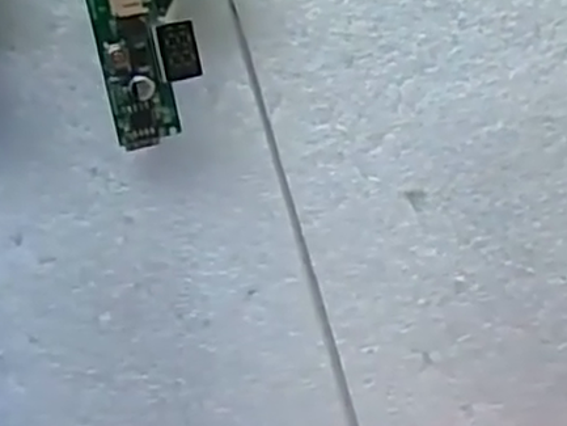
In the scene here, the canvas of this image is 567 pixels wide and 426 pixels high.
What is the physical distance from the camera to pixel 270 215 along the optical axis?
191mm

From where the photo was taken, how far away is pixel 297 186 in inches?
7.49

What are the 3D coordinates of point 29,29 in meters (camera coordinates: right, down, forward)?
(-0.059, -0.043, 0.199)

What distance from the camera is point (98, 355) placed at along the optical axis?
195 mm

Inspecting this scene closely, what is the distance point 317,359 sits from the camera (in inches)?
7.44

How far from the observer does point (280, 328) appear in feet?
0.62

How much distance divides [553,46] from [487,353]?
68mm

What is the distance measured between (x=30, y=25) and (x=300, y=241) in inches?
3.16

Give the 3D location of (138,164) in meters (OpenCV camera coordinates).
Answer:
(-0.033, -0.011, 0.195)

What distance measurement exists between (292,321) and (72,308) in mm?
50

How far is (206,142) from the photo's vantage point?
193 mm

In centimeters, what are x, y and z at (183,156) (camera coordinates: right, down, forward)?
(-2.3, -1.3, 19.4)

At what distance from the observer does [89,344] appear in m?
0.20

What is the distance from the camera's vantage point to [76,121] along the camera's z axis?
0.650 feet

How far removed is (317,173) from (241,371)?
0.154 feet

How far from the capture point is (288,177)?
0.625 feet

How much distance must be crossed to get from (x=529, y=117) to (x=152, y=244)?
88 millimetres
